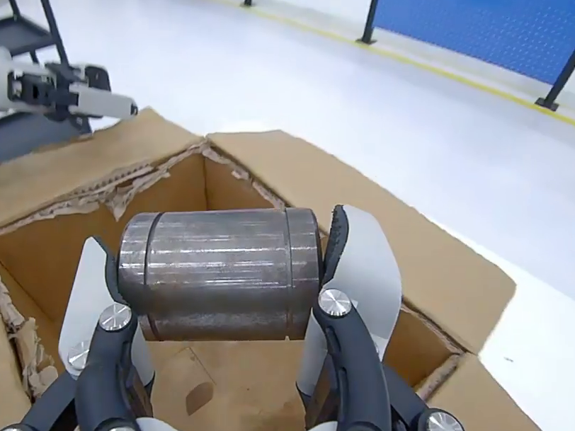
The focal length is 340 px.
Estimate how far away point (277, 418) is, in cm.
32.7
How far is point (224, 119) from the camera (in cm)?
197.1
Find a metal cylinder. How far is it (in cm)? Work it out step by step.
Pixel: (214, 273)
Edges: (218, 211), (221, 340)
Size in the image = sqrt((221 - 218)^2 + (340 - 211)^2) = 129 px
Physical size: about 4.4 cm
Distance from the camera = focal length * physical size / size in the image = 340 * 4.4 / 129 = 11.6 cm
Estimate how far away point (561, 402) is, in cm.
33.5
